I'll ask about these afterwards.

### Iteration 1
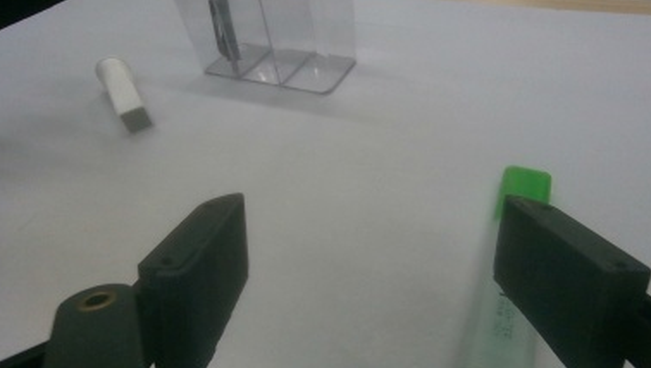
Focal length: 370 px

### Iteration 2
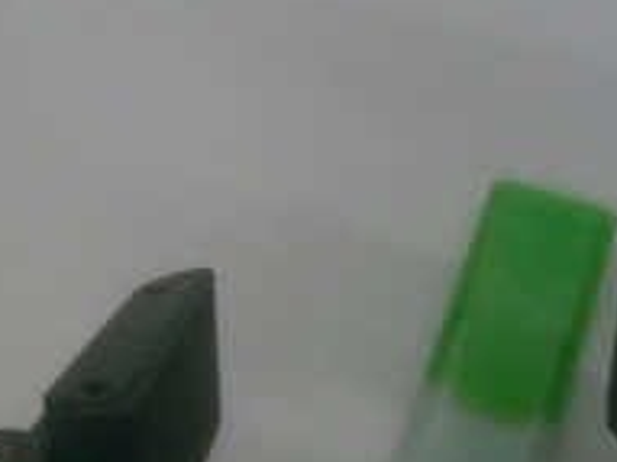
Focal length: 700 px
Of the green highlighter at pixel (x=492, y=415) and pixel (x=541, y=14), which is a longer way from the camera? pixel (x=541, y=14)
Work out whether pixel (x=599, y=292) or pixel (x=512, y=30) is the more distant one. pixel (x=512, y=30)
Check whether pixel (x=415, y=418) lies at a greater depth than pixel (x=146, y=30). nope
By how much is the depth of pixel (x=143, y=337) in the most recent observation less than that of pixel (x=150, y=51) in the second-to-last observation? 30.0 centimetres
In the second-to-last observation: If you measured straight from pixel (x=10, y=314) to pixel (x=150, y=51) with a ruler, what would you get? 27.7 centimetres
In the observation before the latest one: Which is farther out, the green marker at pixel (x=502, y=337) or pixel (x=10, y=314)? pixel (x=10, y=314)
